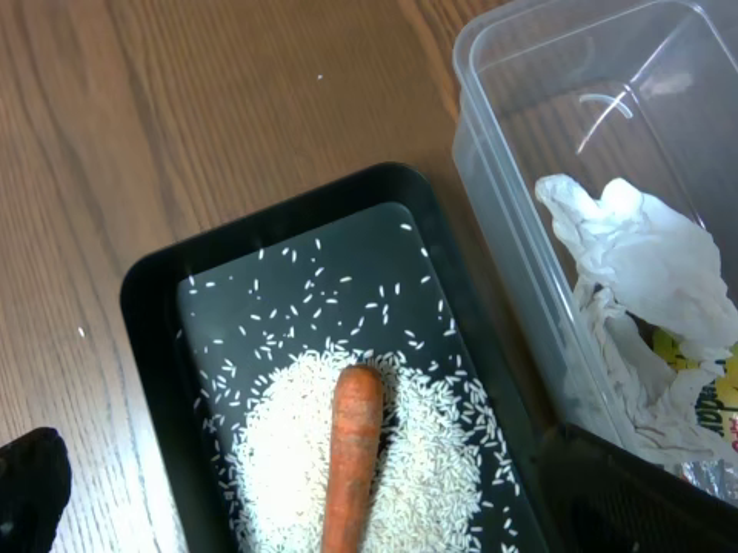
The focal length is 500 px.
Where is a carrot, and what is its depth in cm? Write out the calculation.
Pixel: (359, 401)
Endpoints: (330, 458), (375, 461)
Size in the image = sqrt((375 - 330)^2 + (461 - 458)^2) = 45 px
Real size ≈ 2.4 cm
Distance from the camera = focal length * real size / size in the image = 500 * 2.4 / 45 = 26.7 cm
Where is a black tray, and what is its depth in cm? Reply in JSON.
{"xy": [177, 320], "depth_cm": 31.8}
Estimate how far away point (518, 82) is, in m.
0.27
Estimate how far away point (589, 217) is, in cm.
27.2
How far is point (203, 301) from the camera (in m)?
0.32
